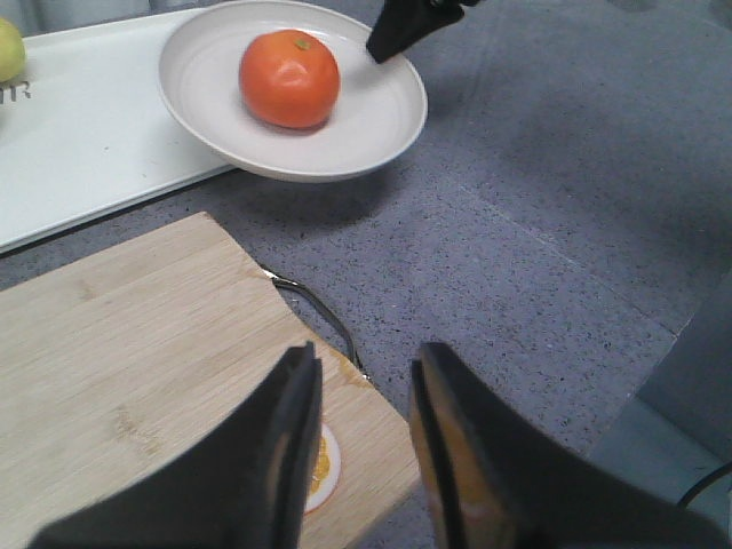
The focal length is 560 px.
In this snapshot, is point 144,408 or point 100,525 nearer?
point 100,525

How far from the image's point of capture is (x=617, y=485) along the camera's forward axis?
6.8 cm

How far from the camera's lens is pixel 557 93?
656 mm

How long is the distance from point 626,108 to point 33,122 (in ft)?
1.992

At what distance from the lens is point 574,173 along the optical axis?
54.4cm

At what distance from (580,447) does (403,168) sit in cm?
27.6

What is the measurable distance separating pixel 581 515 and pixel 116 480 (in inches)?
10.59

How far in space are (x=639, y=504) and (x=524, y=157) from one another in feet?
1.695

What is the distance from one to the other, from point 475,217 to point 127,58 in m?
0.380

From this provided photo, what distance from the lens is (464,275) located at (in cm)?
42.6

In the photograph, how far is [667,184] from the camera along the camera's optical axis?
552 millimetres

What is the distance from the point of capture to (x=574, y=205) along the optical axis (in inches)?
19.95

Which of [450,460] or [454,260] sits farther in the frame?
[454,260]

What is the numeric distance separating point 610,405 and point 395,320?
0.482 ft

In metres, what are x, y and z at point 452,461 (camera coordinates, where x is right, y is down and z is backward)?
(0.013, 0.033, -0.088)

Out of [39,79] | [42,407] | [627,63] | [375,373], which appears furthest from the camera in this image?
[627,63]

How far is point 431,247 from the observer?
0.442 metres

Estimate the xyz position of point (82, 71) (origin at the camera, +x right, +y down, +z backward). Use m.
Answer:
(-0.269, -0.169, -0.537)

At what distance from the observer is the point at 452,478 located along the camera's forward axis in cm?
8.7

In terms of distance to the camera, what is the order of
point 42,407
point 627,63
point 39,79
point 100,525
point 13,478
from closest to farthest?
point 100,525, point 13,478, point 42,407, point 39,79, point 627,63

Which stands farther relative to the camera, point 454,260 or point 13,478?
point 454,260

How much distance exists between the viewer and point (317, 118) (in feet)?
1.358

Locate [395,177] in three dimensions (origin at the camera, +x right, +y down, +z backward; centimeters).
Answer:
(2.5, -6.4, -50.0)
